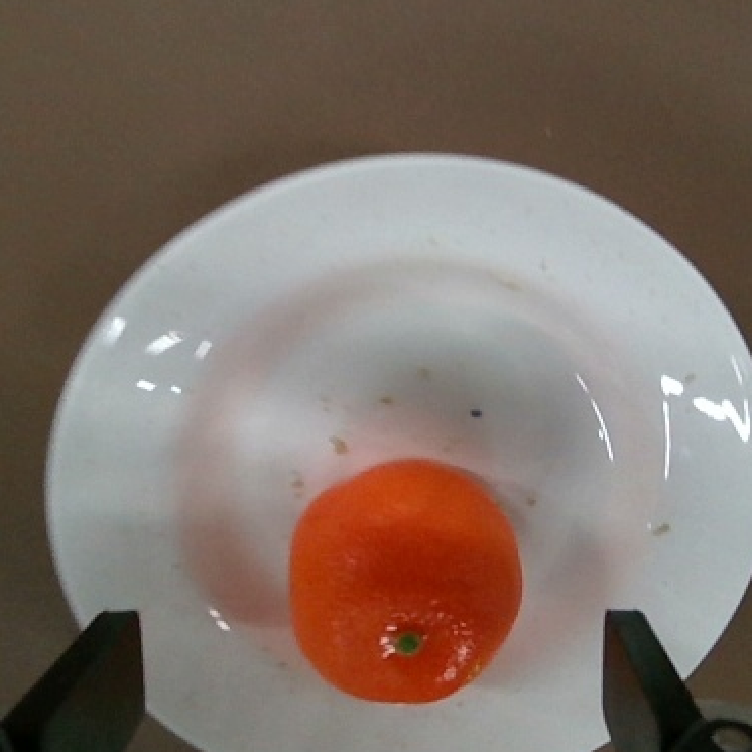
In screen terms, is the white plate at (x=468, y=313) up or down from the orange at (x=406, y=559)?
up
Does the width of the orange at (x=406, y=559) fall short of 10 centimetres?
yes
